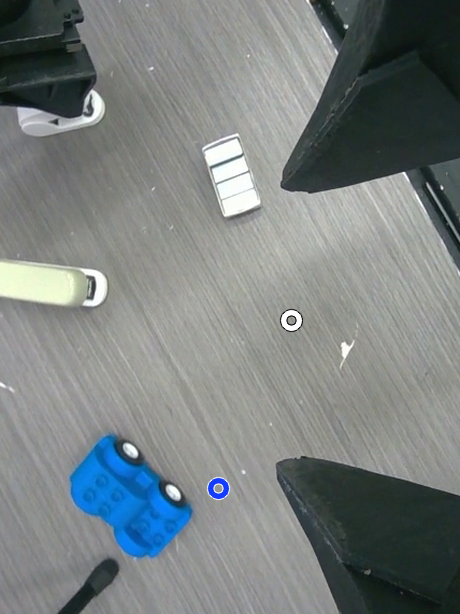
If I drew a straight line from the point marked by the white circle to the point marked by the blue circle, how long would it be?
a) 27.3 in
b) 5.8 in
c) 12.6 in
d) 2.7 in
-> b
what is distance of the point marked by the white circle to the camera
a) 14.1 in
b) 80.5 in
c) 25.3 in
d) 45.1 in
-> a
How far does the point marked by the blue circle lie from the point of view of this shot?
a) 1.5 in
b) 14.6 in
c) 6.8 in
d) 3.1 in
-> b
